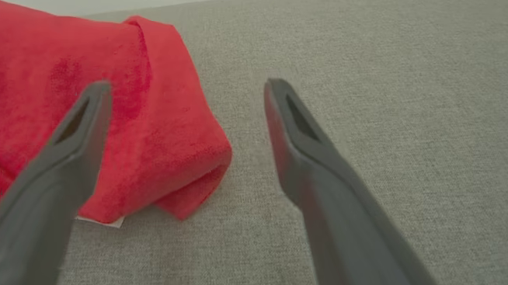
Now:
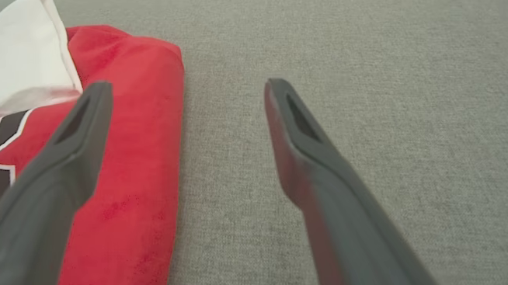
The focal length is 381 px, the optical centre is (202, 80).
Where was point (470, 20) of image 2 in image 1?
[342, 10]
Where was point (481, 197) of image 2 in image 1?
[327, 132]
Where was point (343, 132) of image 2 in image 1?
[230, 100]
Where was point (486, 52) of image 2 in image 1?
[349, 32]
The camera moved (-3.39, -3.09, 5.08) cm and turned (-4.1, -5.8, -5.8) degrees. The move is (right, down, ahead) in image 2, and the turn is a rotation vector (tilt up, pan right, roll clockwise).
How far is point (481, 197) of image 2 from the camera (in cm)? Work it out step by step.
In image 1: (327, 132)
Lens distortion: too large to triangulate
Depth ≈ 17.6 cm
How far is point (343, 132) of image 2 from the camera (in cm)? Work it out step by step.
In image 1: (230, 100)
Lens distortion: small
With the camera's turn undone = (230, 100) rotated by (4.1, 5.8, 5.8) degrees = (268, 78)
Parallax in x = 268 - 343 = -75 px
Pixels from centre = 268 - 202 = 66 px
Depth = (focal length × move right - pixels from centre × move ahead) / parallax = (381 × (-3.39) - 66 × 5.08) / (-75) = (-1291.59 - 335.28) / (-75) = -1626.87 / (-75) = 21.7 cm
